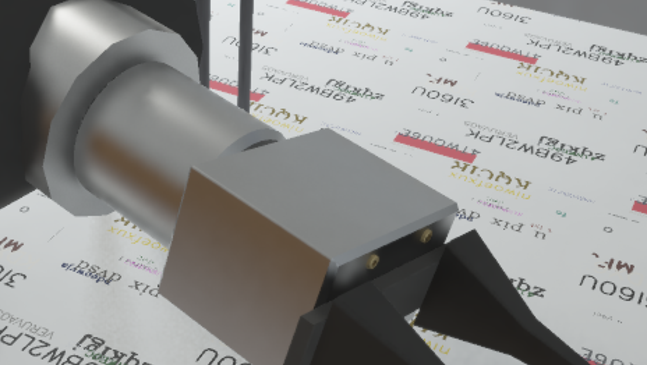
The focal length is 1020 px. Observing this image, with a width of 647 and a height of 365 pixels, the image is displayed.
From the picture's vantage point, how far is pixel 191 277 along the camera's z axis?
34.5 cm

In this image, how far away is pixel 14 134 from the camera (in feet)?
1.24

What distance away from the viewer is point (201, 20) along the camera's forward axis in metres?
0.72

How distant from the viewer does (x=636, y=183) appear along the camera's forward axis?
837mm

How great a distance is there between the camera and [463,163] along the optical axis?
0.84 meters

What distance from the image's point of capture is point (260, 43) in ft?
3.26
